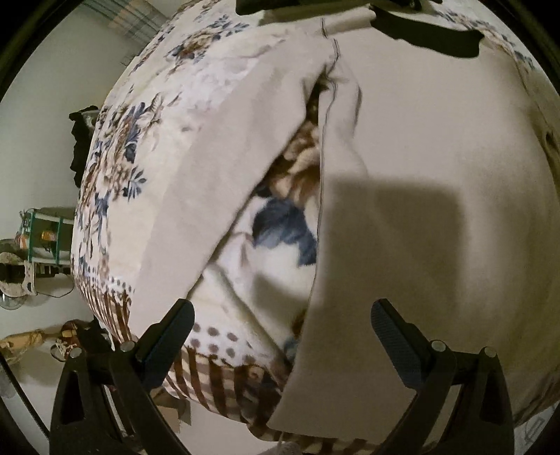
Input: I want the depth gap: how far behind the surface at (x=301, y=55) is the floral bedspread located at (x=140, y=140) (cm)?
Output: ~9.6 cm
Input: I want the depth gap: how far behind the surface at (x=386, y=184) is the surface at (x=319, y=85) (cm)?
Output: ~2.9 cm
Input: I want the depth gap: how far behind the surface at (x=352, y=285) is the surface at (x=135, y=231) (cm)?
Output: ~10.2 cm
Input: I want the depth gap: how far behind the surface at (x=400, y=214) is the surface at (x=135, y=278) (cm)?
Output: ~10.1 cm
Input: Quick check: how far is the floral bedspread located at (x=140, y=140) from the surface at (x=352, y=285) (cm)?
Output: ~36.1 cm
Input: How far would I have to move to get from the surface at (x=135, y=231) to the surface at (x=386, y=184) in a straight line (cm)?
Output: ~28.3 cm
